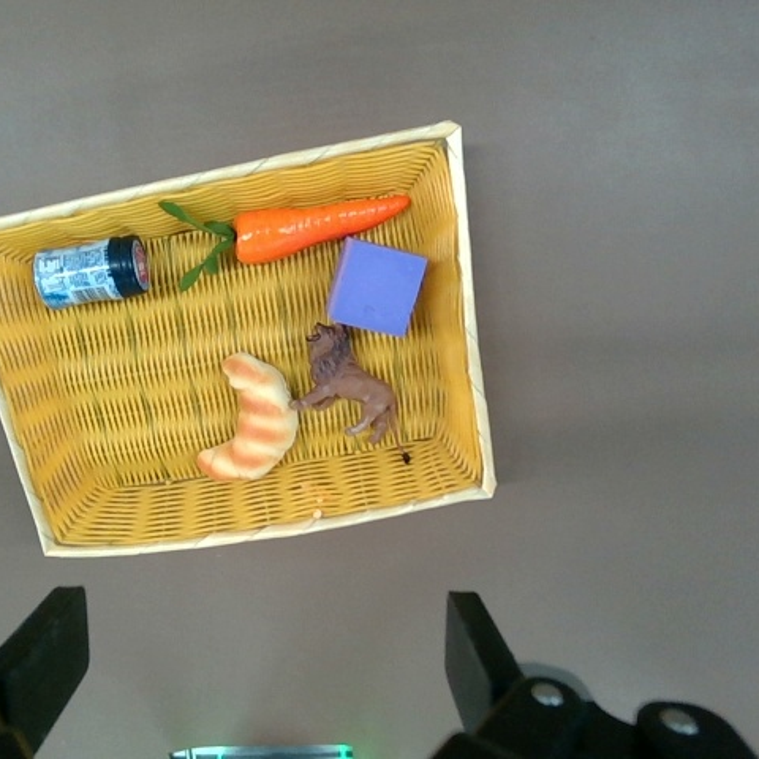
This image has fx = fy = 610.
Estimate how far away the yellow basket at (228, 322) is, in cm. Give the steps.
Real span ≈ 27.4 cm
Opposite edges: (199, 176), (271, 535)
Span in the image = √((271 − 199)² + (535 − 176)²) = 366 px
Distance = focal length × real span ÷ span in the image = 610 × 27.4 ÷ 366 = 45.7 cm
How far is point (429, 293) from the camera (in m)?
0.49
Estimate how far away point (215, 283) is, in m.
0.51
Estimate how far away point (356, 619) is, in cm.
57.0
